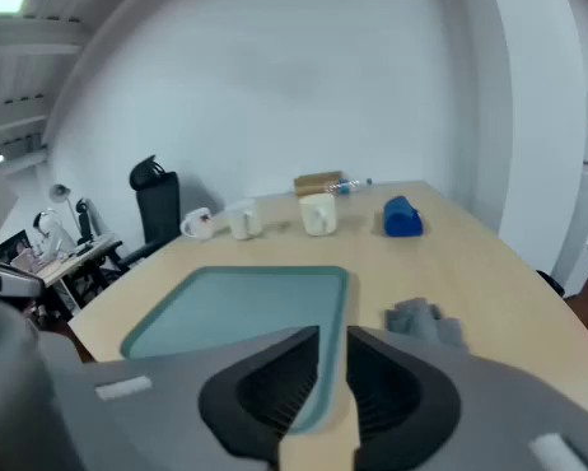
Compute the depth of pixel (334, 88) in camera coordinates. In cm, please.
about 74.0 cm
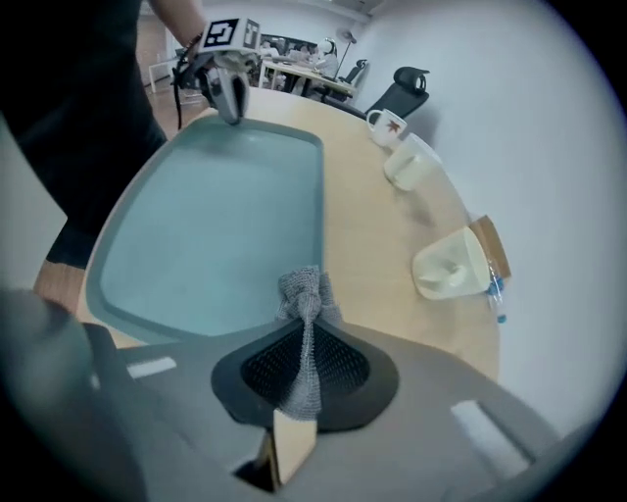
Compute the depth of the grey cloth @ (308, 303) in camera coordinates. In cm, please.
about 11.0 cm
